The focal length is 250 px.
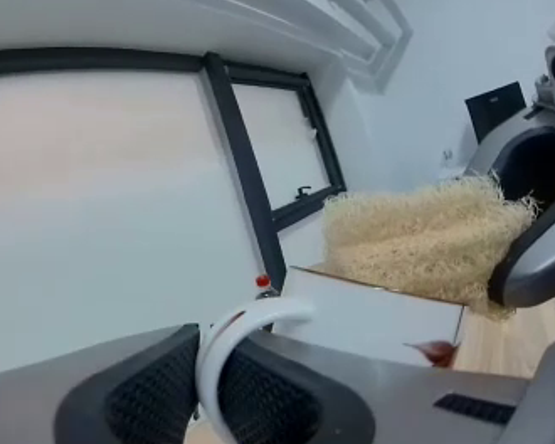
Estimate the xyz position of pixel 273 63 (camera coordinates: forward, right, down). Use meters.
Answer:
(1.398, 0.017, -0.947)

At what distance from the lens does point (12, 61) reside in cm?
43.3

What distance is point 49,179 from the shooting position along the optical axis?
572mm

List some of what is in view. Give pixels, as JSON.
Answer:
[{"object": "loofah", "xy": [428, 239]}]

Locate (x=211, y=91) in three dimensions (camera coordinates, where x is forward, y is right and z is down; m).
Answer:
(1.094, -0.290, -0.621)

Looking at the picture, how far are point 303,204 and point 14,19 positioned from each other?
146.5cm

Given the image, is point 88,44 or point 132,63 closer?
point 88,44

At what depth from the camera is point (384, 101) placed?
2.20 m

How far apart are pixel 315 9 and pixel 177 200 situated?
4.511 feet

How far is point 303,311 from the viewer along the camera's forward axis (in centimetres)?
10.6

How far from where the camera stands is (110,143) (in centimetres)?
73.8

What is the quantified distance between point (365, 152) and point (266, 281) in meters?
1.40

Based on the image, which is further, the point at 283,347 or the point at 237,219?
the point at 237,219

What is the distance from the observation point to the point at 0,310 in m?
0.43

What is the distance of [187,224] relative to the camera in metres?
0.95

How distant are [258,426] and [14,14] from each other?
98.9 cm

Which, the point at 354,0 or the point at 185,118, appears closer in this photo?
the point at 185,118

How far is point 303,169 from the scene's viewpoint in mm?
1572
